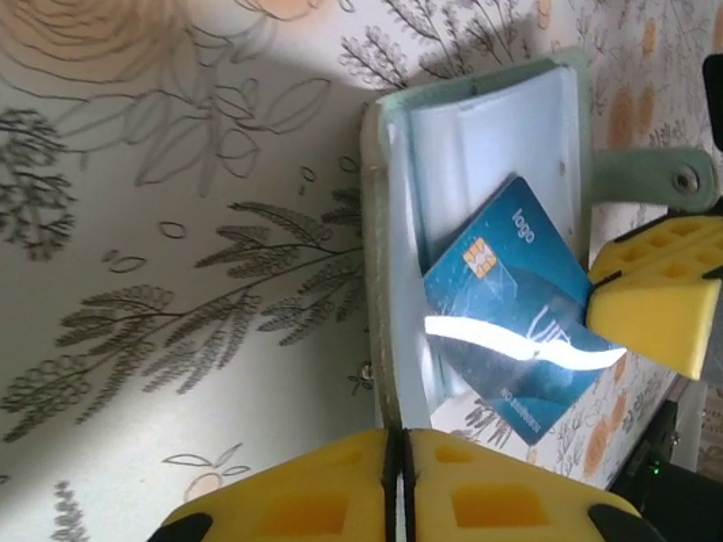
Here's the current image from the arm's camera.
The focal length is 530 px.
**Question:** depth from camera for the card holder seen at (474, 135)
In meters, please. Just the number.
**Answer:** 0.140

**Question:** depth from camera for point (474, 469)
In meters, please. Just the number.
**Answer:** 0.073

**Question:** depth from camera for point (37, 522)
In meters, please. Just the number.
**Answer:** 0.094

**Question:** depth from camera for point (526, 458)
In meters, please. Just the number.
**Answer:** 0.252

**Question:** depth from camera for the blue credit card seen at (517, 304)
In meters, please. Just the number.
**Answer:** 0.160

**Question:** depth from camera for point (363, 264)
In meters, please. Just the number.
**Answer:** 0.142

